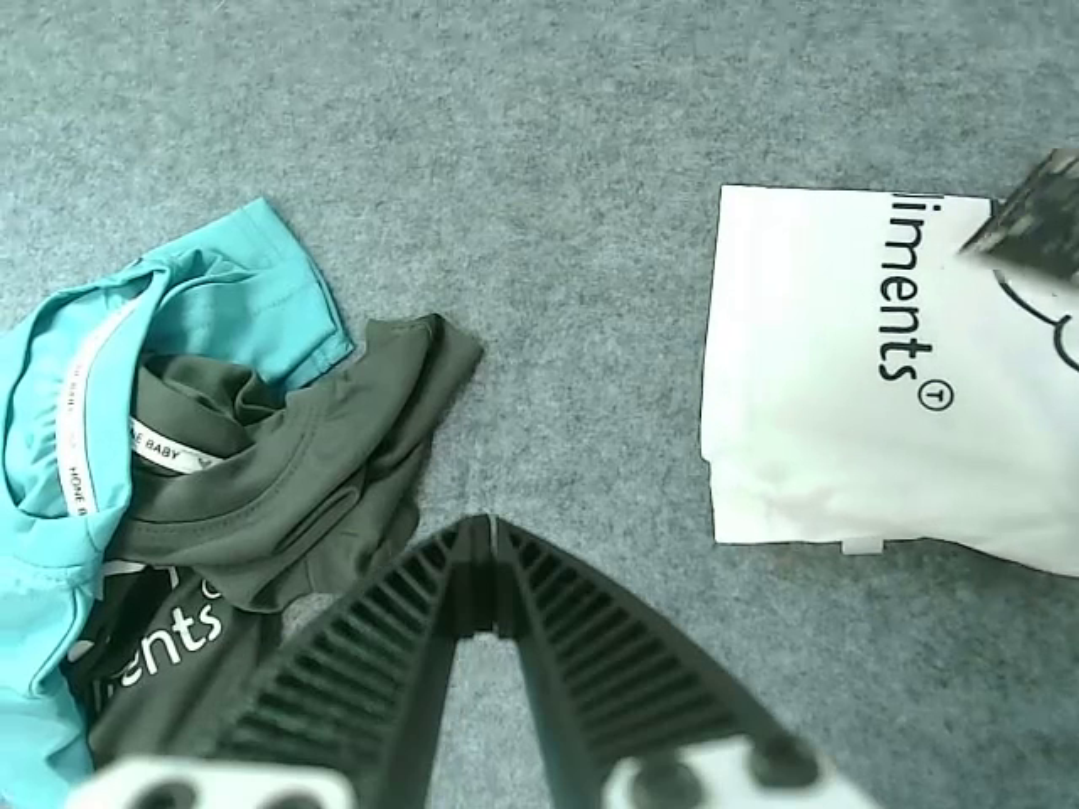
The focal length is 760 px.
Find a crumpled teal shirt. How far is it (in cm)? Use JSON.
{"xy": [103, 371], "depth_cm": 28.9}
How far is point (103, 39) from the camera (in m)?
0.418
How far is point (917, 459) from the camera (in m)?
0.280
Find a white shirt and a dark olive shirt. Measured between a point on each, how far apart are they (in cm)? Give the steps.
White shirt: pixel (877, 455), depth ≈ 28.3 cm
Dark olive shirt: pixel (319, 455), depth ≈ 29.8 cm
Offset across the image ≈ 21.1 cm
Depth offset = 29.8 - 28.3 = 1.5 cm
Distance = sqrt(offset across the image^2 + depth offset^2) = sqrt(21.1^2 + 1.5^2) = 21.2 cm
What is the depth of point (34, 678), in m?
0.258
